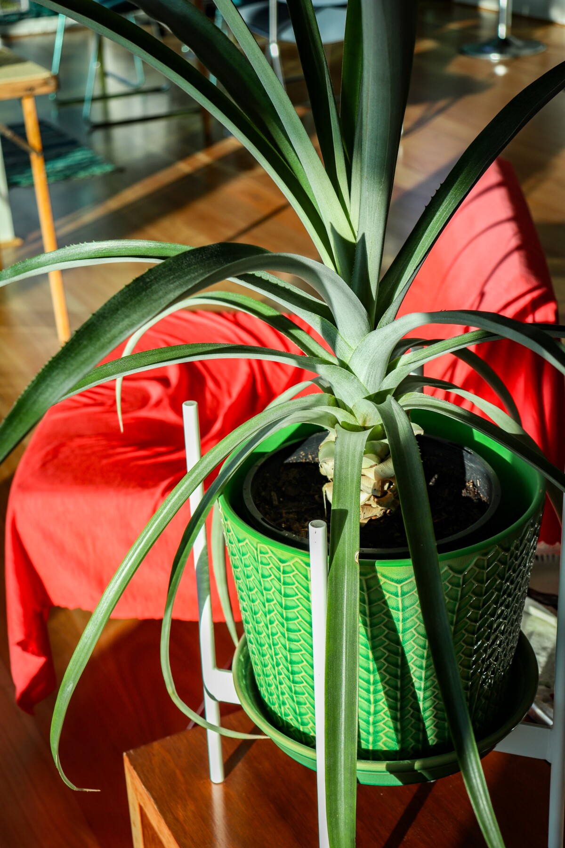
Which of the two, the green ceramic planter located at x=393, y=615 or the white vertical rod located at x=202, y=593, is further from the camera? white vertical rod
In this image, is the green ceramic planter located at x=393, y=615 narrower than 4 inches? Nope
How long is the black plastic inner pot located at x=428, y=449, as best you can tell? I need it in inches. 7.9
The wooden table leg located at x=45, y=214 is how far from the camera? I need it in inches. 119.0
